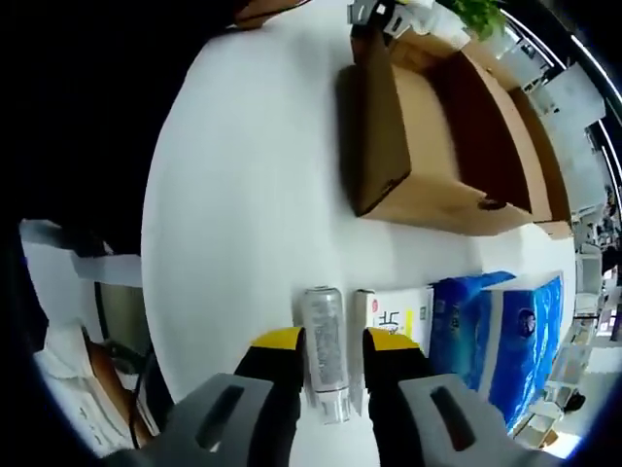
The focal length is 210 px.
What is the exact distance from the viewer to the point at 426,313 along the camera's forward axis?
150mm

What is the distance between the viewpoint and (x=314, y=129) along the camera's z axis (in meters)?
0.161

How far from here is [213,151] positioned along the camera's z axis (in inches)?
5.78

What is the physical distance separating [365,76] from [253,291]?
0.728 feet

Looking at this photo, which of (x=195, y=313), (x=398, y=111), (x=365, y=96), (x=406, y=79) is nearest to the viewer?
(x=398, y=111)

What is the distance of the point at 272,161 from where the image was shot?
0.501 ft

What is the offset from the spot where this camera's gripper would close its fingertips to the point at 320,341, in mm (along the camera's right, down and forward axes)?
(-15, 9, -11)

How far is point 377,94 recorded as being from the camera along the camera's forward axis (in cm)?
12.9

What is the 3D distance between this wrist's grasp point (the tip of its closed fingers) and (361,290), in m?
0.030

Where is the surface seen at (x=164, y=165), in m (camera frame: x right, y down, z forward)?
(-0.152, -0.067, 0.138)

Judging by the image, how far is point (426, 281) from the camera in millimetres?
160

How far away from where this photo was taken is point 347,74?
176mm

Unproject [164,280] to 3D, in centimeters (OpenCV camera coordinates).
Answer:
(-13.6, 3.6, 12.9)

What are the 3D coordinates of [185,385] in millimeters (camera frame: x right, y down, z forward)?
(-133, 139, 118)

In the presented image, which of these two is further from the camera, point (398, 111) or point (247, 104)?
point (247, 104)

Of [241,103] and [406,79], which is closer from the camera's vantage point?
[241,103]

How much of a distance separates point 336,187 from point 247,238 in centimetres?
7.9

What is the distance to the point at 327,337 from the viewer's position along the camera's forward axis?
0.385 ft

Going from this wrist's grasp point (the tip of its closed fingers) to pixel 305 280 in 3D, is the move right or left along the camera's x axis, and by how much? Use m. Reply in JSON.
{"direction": "left", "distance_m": 0.027}

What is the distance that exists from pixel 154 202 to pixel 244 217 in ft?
0.316

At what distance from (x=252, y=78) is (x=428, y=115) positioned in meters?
0.200

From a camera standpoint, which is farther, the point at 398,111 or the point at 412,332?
the point at 412,332

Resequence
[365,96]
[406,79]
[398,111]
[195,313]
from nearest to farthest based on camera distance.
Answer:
[398,111] → [195,313] → [365,96] → [406,79]

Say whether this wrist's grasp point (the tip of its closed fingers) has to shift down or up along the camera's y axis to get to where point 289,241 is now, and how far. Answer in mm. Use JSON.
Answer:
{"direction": "up", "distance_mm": 52}

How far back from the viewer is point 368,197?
140mm

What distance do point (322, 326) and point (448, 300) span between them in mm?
106

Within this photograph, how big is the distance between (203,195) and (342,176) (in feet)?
0.376
